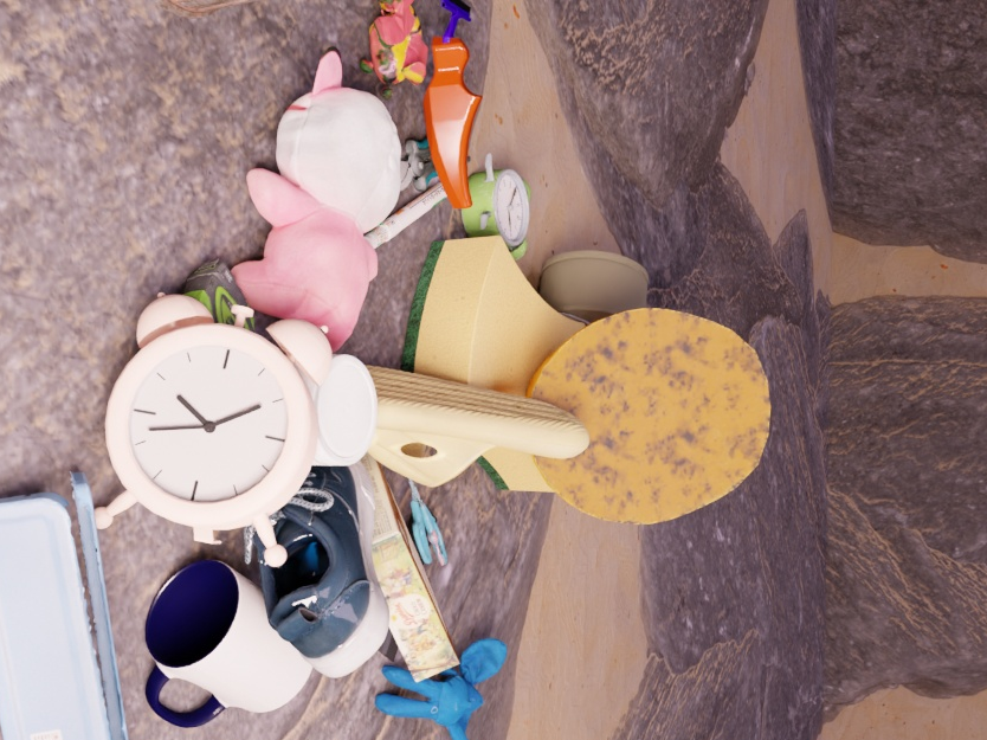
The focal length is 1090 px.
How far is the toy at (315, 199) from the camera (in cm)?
85.7
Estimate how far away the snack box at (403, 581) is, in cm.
90.6
